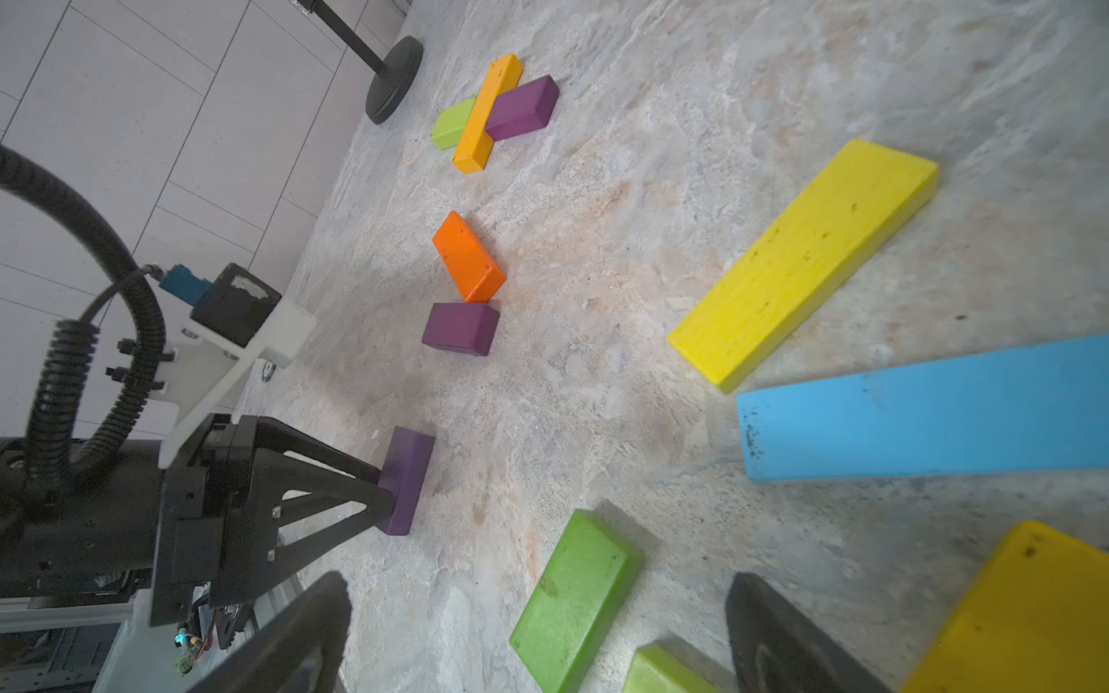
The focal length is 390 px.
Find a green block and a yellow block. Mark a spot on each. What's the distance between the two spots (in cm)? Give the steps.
Green block: at (591, 571), depth ≈ 15.4 cm
Yellow block: at (875, 183), depth ≈ 13.0 cm
Difference in the image plane ≈ 16.1 cm
Depth difference = 15.4 − 13.0 = 2.4 cm
Straight-line distance = √(difference in the image plane² + depth difference²) = √(16.1² + 2.4²) = 16.3 cm
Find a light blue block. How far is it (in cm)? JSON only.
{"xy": [922, 412], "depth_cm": 10.7}
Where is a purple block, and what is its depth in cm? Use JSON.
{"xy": [525, 104], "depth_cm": 28.6}
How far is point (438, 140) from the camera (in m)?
0.38
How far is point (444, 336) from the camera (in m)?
0.27
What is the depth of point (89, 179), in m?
0.51
